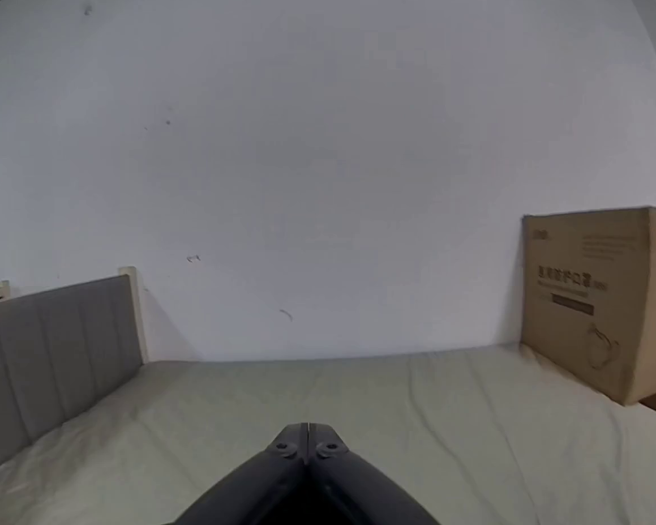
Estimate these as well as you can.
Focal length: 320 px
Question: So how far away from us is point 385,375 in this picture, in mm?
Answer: 911mm.

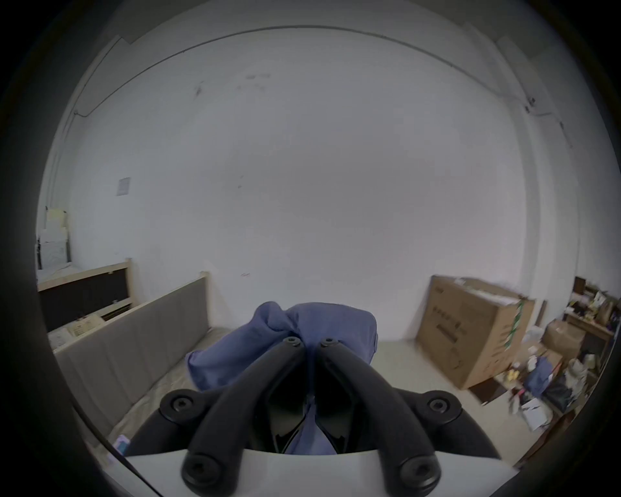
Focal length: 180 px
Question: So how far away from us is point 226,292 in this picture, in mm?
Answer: 1079mm.

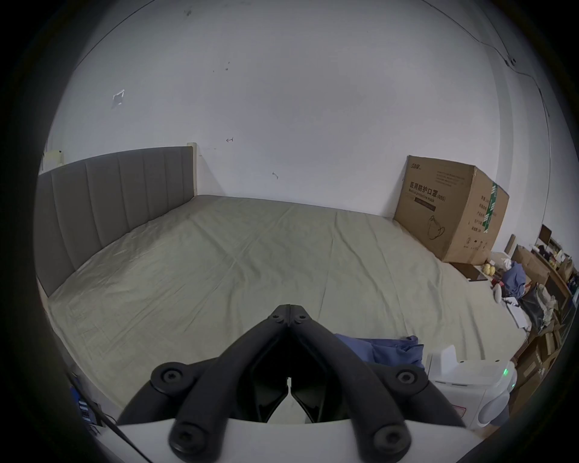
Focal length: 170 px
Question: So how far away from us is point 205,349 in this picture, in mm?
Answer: 231mm.

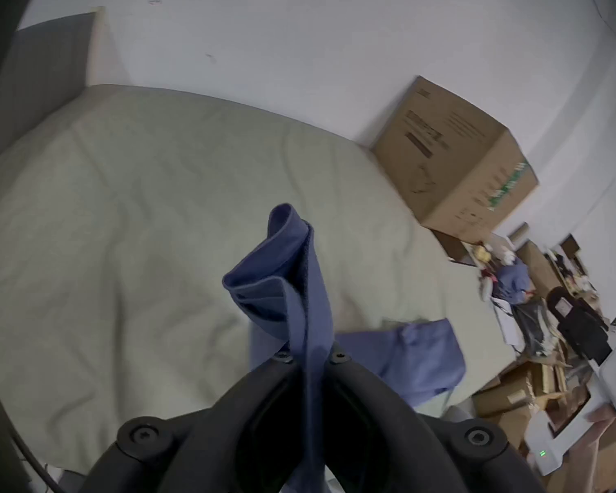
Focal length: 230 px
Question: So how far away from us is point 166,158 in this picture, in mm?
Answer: 460mm.

